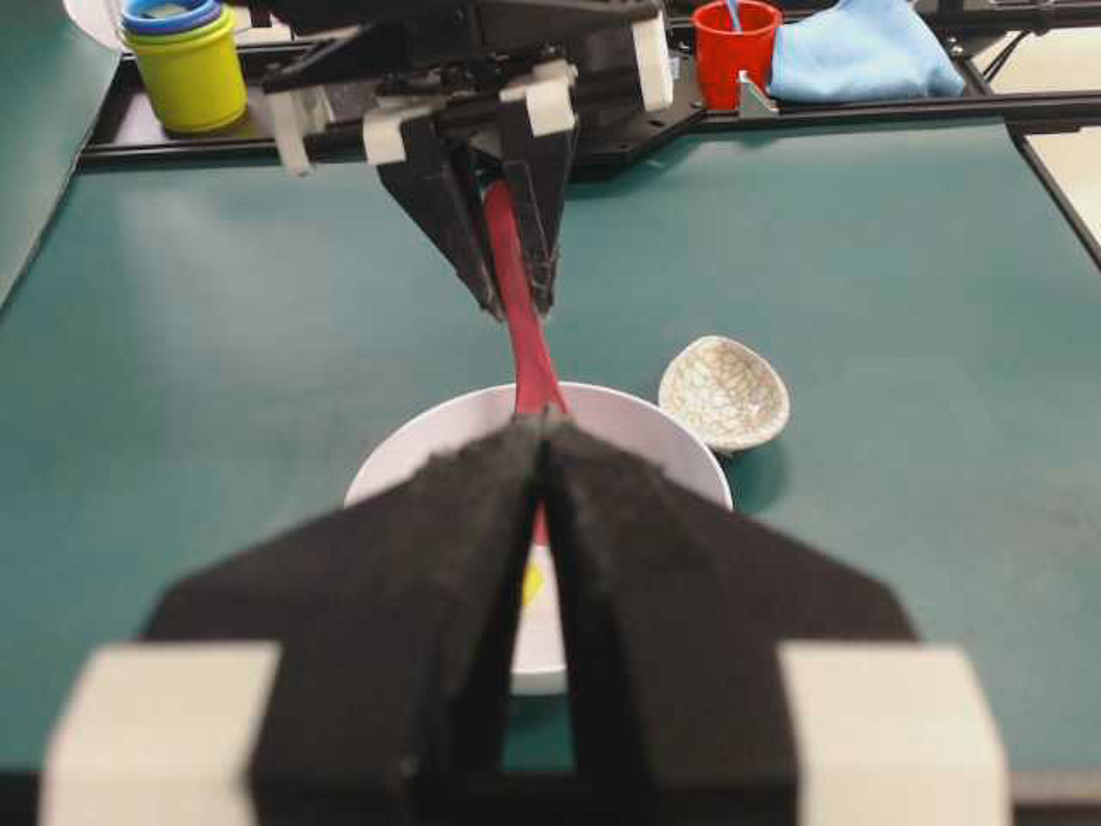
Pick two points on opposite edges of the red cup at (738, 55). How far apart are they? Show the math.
True size: about 5.3 cm
Opposite edges: (695, 55), (771, 55)
Apparent size = 771 - 695 = 76 px
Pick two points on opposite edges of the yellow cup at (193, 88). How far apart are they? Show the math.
True size: about 7.3 cm
Opposite edges: (180, 33), (204, 131)
Apparent size = sqrt((204 - 180)^2 + (131 - 33)^2) = 101 px
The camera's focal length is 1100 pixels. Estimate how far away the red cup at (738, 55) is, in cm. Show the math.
Depth = focal length * true size / apparent size = 1100 * 5.3 / 76 = 76.7 cm
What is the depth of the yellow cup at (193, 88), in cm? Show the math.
Depth = focal length * true size / apparent size = 1100 * 7.3 / 101 = 79.5 cm
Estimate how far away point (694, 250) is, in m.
0.653
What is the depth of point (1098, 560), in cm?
45.7
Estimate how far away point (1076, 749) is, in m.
0.391
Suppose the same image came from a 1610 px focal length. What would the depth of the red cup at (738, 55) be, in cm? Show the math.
Depth = focal length * true size / apparent size = 1610 * 5.3 / 76 = 112.3 cm
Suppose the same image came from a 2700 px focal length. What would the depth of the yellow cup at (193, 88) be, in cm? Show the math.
Depth = focal length * true size / apparent size = 2700 * 7.3 / 101 = 195.1 cm
